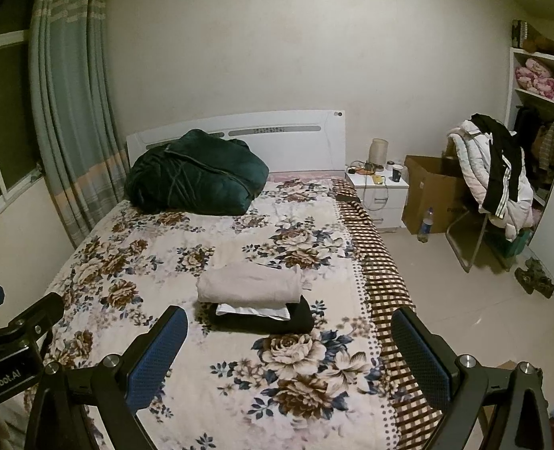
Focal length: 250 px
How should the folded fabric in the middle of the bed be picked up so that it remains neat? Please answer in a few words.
Support it gently from underneath.

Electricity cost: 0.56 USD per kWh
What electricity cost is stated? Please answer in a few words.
0.56 USD per kWh

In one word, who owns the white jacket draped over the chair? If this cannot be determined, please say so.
Unknown

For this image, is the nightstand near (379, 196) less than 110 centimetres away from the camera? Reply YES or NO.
NO

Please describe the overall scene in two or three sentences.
The scene shows a bedroom with a large bed covered in a floral spread, on which a dark green bundle and some folded fabric rest. A curtain hangs on the left, while a white bedside cabinet, a cardboard box and a chair piled with clothing stand on the right. Parts of black robotic equipment are visible along the lower edges.

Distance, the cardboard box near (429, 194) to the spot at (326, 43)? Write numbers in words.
one hundred twenty-three centimetres

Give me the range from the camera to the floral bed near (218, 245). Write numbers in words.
one hundred one centimetres

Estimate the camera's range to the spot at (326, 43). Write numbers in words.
one hundred twenty-five centimetres

